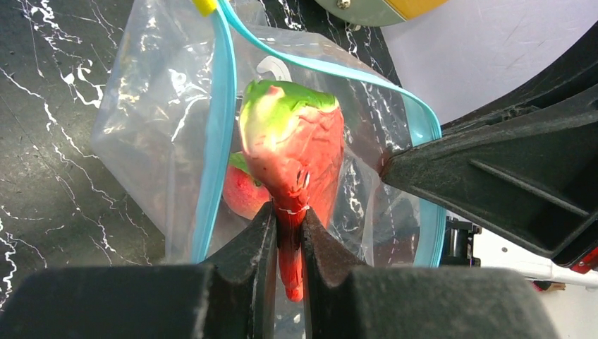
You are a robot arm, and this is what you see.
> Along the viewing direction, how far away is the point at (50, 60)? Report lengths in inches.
10 inches.
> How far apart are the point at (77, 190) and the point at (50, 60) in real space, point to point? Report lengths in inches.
4 inches.
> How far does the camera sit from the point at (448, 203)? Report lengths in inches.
5 inches.
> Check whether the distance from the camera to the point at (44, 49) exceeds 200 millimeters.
Yes.
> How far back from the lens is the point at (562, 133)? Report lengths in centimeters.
12 centimeters.
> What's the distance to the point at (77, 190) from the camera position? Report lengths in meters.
0.26 meters.
